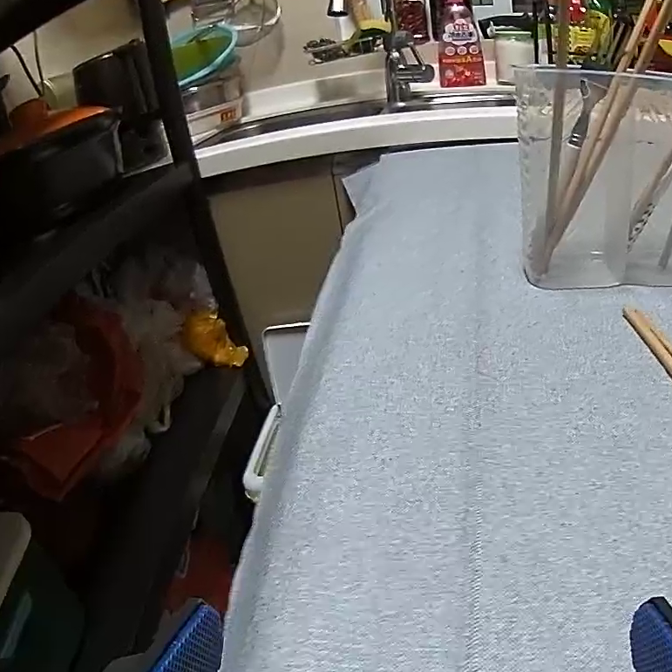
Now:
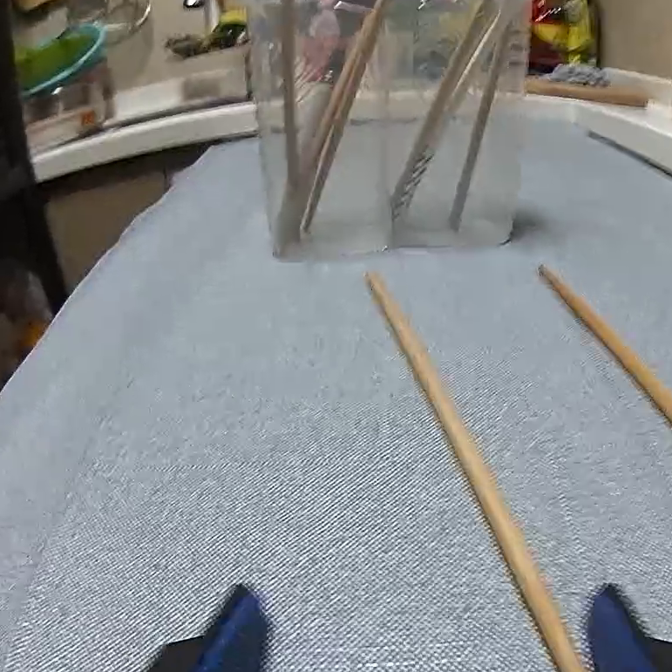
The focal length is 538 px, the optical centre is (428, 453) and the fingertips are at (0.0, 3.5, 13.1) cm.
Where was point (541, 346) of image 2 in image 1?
out of view
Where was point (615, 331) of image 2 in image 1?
out of view
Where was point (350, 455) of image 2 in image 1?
[667, 452]
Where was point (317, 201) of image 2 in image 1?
[559, 240]
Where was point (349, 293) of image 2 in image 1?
[610, 322]
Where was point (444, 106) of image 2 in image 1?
[665, 173]
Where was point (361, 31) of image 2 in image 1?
[602, 107]
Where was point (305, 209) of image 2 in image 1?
[553, 247]
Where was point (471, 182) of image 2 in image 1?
out of view
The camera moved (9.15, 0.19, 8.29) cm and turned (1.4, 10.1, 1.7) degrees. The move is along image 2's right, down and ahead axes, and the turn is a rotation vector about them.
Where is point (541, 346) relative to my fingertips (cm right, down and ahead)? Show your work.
In image 1: out of view, so can't triangulate
Depth ≈ 21.2 cm
Right of the camera ≈ 4.6 cm
Down from the camera ≈ -4.4 cm
Offset = (right, down, depth) - fingertips = (4.6, -4.4, 21.2) - (0.0, 3.5, 13.1) = (4.6, -7.9, 8.1) cm
Would the fingertips close on that exact spot? no
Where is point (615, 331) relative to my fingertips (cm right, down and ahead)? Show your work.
In image 1: out of view, so can't triangulate
Depth ≈ 22.2 cm
Right of the camera ≈ 8.2 cm
Down from the camera ≈ -5.4 cm
Offset = (right, down, depth) - fingertips = (8.2, -5.4, 22.2) - (0.0, 3.5, 13.1) = (8.2, -8.9, 9.1) cm
Would the fingertips close on that exact spot? no
